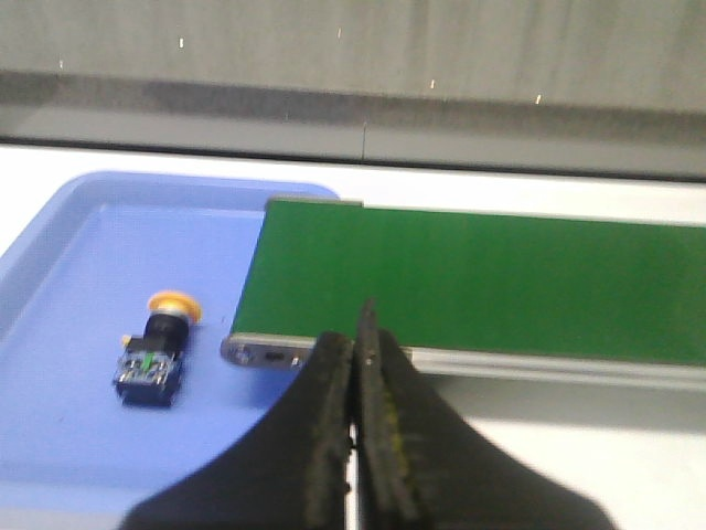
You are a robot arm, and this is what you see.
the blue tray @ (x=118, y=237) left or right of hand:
left
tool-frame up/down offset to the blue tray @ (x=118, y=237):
down by 3.8 inches
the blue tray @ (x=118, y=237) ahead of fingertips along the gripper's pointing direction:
14.6 inches
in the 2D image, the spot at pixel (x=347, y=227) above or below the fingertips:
above
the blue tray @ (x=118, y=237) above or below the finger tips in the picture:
above
